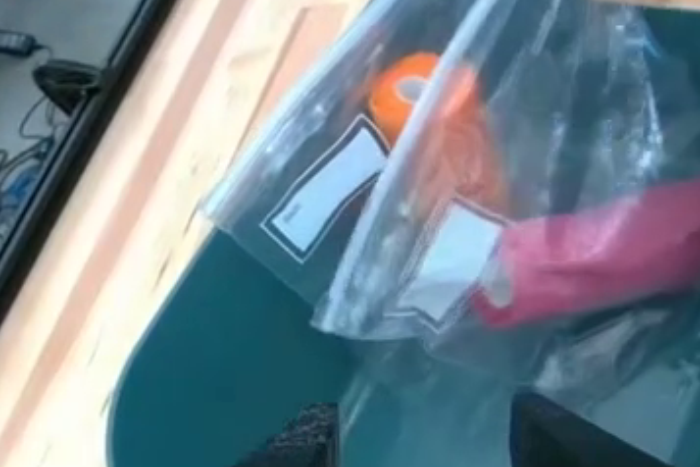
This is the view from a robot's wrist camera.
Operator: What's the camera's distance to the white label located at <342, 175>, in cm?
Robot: Approximately 22.8 centimeters.
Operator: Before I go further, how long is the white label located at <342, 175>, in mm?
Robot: Approximately 52 millimeters.
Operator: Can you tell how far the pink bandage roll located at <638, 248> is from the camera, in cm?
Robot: Approximately 23.9 centimeters.
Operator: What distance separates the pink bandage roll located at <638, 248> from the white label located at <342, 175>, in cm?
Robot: Approximately 11.4 centimeters.
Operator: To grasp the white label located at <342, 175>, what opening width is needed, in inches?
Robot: Approximately 0.7 inches.
